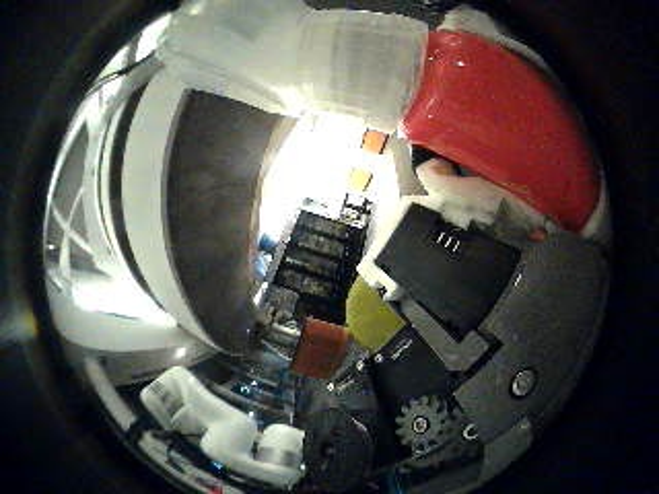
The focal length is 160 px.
**What's the z-distance of the spot at pixel <209, 235> from the camera?**
approx. 1.63 m

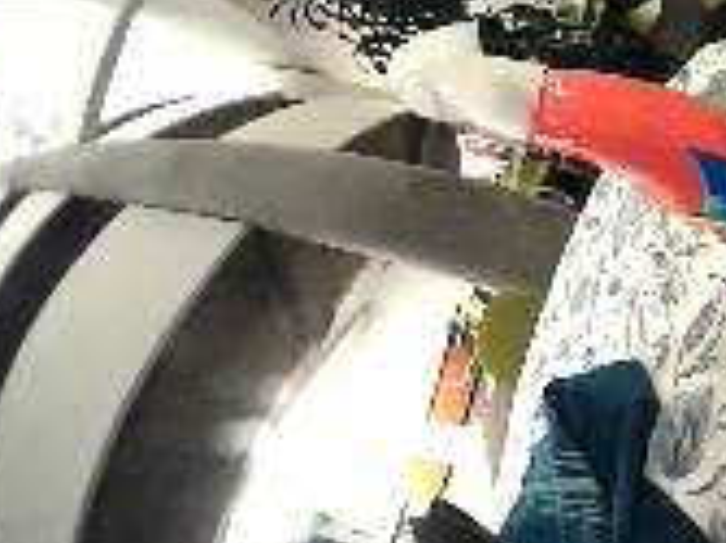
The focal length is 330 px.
**What's the z-distance of the spot at pixel <145, 175> from the camera?**
approx. 2.46 m

